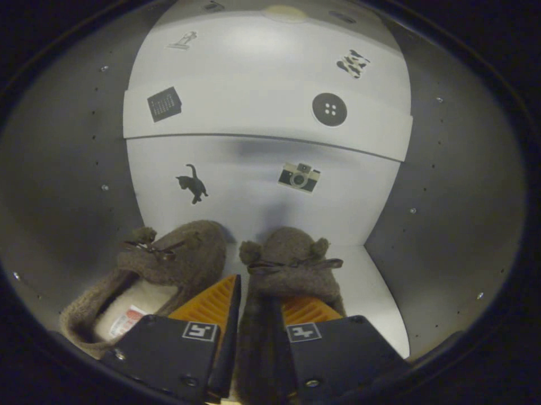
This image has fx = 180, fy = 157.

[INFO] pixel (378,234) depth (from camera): 0.215 metres
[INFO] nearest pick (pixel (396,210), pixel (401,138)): pixel (401,138)
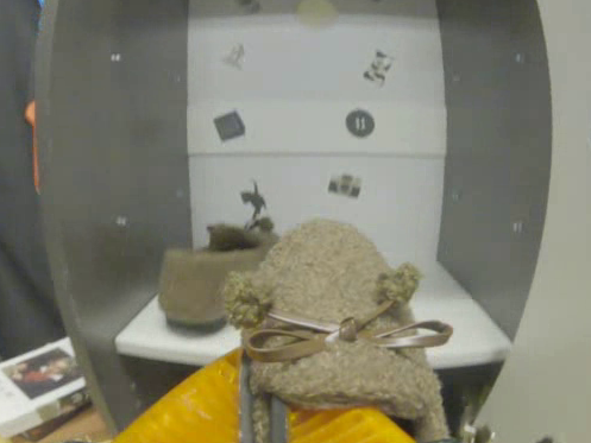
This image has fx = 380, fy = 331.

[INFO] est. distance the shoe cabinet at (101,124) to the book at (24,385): 0.501 metres
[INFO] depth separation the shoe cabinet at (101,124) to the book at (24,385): 0.152 metres
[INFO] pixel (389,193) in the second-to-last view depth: 0.200 metres
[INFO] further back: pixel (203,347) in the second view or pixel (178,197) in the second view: pixel (178,197) in the second view
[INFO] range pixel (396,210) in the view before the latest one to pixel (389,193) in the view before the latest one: 0.029 metres
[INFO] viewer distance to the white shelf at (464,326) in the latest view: 0.316 metres
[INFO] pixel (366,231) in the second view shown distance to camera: 0.493 metres
